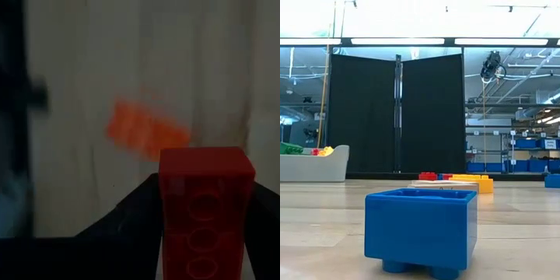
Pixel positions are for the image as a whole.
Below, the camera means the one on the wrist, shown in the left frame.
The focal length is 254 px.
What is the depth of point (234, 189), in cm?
8.3
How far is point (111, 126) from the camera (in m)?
0.192
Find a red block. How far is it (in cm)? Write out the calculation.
Location: (205, 204)
Edge pixels: (163, 213), (245, 213)
Size in pixels = 245 − 163 = 82 px
Physical size ≈ 2.8 cm
Depth = focal length × physical size / size in pixels = 254 × 2.8 / 82 = 8.7 cm
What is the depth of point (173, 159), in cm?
8.9
